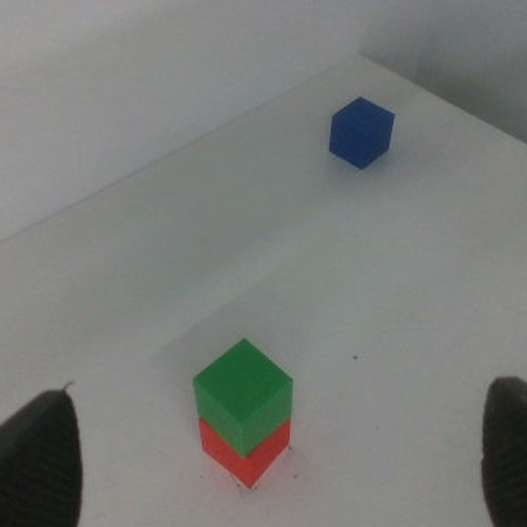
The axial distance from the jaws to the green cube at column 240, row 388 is 299 millimetres.
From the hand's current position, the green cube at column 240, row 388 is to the left.
